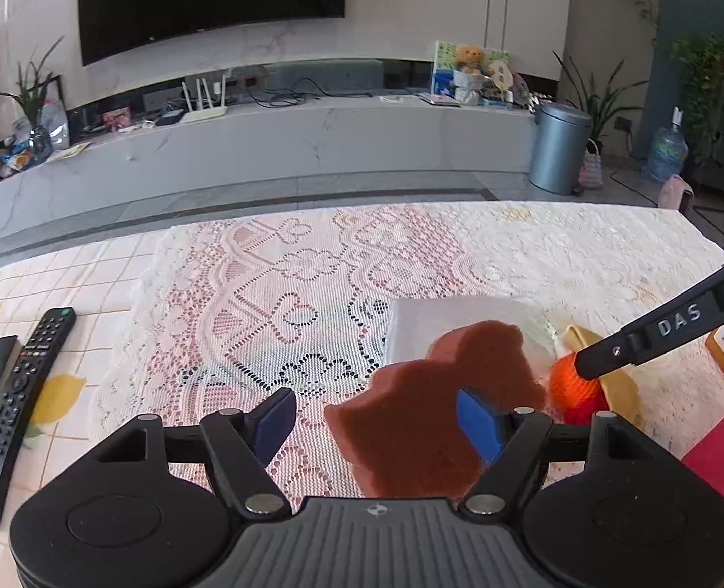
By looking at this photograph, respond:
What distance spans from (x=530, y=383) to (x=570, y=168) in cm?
158.4

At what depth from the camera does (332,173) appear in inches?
60.37

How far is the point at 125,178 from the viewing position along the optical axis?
1.37 m

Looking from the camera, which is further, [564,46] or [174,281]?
[564,46]

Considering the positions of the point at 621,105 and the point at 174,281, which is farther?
the point at 621,105

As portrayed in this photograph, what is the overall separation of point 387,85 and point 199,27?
90.6cm

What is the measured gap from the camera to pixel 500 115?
4.679ft

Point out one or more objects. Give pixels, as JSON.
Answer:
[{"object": "clear plastic pouch", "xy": [455, 315]}]

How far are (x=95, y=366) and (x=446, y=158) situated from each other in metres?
1.58

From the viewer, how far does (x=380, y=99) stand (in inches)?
57.81

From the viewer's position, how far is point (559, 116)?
1.26 metres

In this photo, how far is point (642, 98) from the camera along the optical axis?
1569mm

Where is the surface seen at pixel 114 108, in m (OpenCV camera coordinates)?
(-1.235, -0.932, 1.368)

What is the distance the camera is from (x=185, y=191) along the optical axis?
1.47 meters

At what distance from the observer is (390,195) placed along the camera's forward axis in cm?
139.0

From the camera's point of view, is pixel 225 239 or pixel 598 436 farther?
pixel 225 239

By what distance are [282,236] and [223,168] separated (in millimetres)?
1288

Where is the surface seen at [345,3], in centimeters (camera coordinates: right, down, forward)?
(-8.3, -126.4, 124.5)
